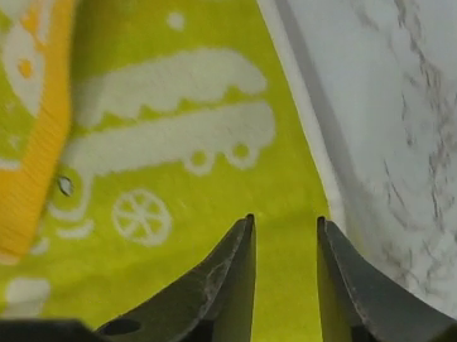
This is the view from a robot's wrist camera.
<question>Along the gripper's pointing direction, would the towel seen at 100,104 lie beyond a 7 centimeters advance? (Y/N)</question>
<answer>Y</answer>
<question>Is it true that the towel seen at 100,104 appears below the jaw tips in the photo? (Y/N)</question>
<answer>N.</answer>
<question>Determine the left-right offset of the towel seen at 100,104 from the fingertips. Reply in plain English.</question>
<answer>Looks like 8.9 centimeters left.</answer>
